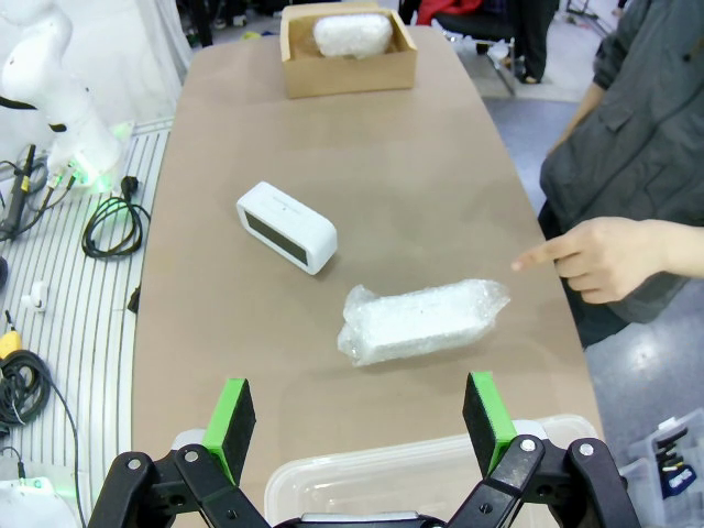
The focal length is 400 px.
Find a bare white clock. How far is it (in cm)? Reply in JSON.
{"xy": [287, 227], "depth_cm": 48.1}
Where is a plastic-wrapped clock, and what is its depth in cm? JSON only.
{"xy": [424, 321], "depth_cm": 41.9}
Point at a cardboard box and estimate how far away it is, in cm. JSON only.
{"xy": [349, 75], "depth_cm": 67.1}
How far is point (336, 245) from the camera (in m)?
0.520
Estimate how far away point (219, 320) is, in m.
0.502
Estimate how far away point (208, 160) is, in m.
0.635
